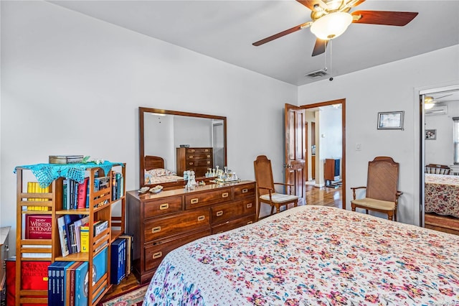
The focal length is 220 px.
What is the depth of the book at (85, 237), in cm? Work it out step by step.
Edge pixels: (85, 224), (85, 252)
Actual span ≈ 21.8 cm
Span in the image = 252 − 224 = 28 px
Depth = focal length × actual span ÷ span in the image = 220 × 21.8 ÷ 28 = 171.3 cm
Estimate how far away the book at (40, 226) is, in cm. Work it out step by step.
Edge pixels: (25, 226), (51, 226)
Actual span ≈ 19.8 cm
Span in the image = 51 − 25 = 26 px
Depth = focal length × actual span ÷ span in the image = 220 × 19.8 ÷ 26 = 167.5 cm
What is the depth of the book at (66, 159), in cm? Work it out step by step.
Edge pixels: (48, 159), (83, 159)
Actual span ≈ 27.3 cm
Span in the image = 83 − 48 = 35 px
Depth = focal length × actual span ÷ span in the image = 220 × 27.3 ÷ 35 = 171.6 cm
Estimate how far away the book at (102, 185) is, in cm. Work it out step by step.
Edge pixels: (94, 183), (109, 183)
Actual span ≈ 12.8 cm
Span in the image = 109 − 94 = 15 px
Depth = focal length × actual span ÷ span in the image = 220 × 12.8 ÷ 15 = 187.7 cm
